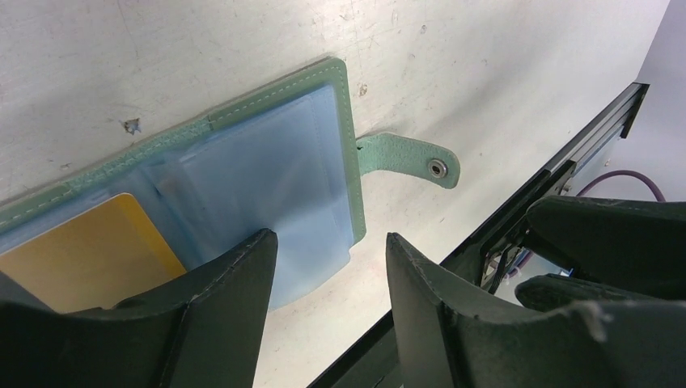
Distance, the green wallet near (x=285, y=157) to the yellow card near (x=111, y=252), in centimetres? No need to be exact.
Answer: 7
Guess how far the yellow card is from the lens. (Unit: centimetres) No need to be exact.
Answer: 11
